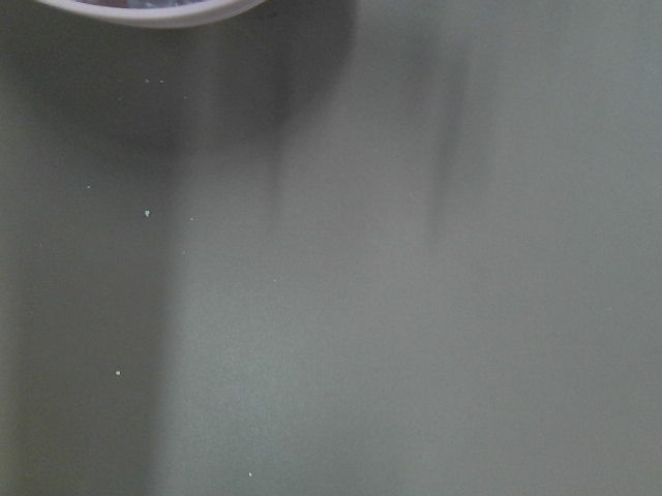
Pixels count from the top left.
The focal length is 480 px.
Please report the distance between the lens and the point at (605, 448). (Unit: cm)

33.2 cm

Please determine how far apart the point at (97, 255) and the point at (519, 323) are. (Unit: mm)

266 mm

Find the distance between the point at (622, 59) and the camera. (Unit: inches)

11.7 in

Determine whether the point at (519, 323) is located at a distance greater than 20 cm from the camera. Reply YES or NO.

YES

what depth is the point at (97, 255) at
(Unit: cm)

28.0 cm

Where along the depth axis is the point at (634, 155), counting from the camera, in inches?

12.0 in

